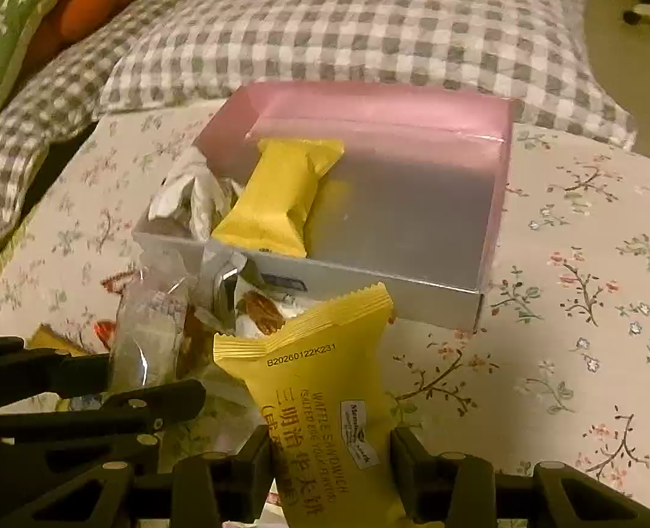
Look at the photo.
Would the surface at column 578, row 313 be more than 4.5 inches from the camera in this shot? -> yes
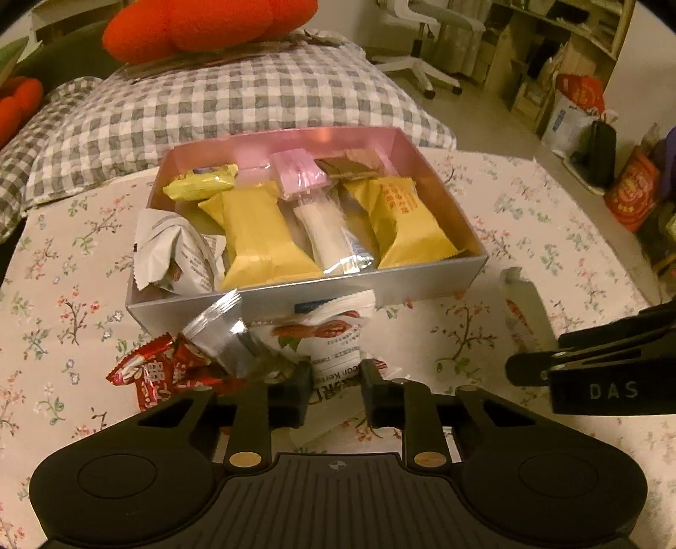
Would the surface at column 237, row 129 be more than 30 inches from the camera in this shot? -> no
